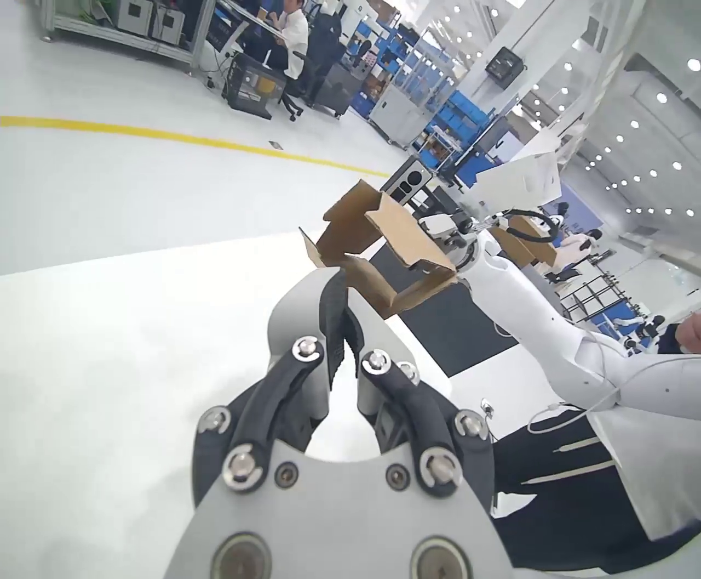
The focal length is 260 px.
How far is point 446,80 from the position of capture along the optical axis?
535.9 centimetres

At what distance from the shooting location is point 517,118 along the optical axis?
20.529 feet

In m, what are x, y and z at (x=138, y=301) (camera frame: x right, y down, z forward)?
(-0.318, 0.013, 0.396)

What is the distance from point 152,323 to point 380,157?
4.798 metres

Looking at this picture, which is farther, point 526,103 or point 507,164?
point 526,103

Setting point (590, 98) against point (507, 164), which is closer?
point (507, 164)

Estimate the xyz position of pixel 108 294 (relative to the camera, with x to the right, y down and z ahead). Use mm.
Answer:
(-351, 3, 377)

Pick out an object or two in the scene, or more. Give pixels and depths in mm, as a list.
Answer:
- carton (383, 257): 1365 mm

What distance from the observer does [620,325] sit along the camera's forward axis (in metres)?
5.037

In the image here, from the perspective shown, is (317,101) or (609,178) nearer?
(317,101)

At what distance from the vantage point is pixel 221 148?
6.453 ft

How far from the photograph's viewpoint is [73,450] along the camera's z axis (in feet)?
0.861

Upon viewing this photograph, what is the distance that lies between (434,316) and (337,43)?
3924mm

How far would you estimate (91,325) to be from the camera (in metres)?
0.342

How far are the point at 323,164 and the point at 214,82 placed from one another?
4.297ft

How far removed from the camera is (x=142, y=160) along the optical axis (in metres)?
1.446

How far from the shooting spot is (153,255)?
452 mm

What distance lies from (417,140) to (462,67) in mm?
1743
